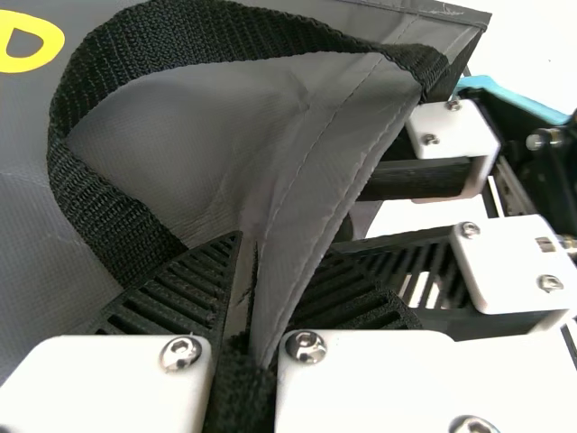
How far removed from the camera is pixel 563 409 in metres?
0.42

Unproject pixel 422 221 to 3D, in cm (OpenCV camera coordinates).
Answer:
(15.7, 1.2, 41.1)

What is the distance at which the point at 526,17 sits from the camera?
2.071ft

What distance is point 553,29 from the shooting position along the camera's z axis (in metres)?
0.65

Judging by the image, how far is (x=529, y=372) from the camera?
1.358ft

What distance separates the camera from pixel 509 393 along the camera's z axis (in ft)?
1.30

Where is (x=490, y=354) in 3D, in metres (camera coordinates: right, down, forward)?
(0.233, 0.166, 0.401)

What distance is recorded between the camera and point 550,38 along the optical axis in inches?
25.30

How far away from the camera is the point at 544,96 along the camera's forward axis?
58.3 centimetres

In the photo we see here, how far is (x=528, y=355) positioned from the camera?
16.53 inches

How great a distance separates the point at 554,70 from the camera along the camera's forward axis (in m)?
0.62

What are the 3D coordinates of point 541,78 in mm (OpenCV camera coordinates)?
(432, -226, 595)
